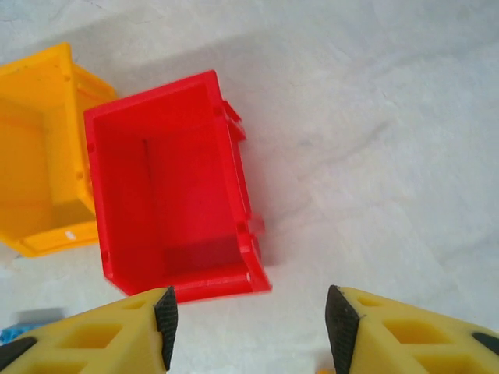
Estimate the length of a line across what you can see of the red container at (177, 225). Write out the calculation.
Real size ≈ 17.9 cm
Opposite edges: (161, 86), (190, 300)
Size in pixels = √((190 − 161)² + (300 − 86)²) = 216 px
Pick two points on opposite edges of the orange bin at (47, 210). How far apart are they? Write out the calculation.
Real size ≈ 19.3 cm
Opposite edges: (58, 45), (58, 250)
Size in pixels = 250 − 45 = 205 px
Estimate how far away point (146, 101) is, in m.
0.245
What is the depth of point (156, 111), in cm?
26.2
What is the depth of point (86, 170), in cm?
25.4
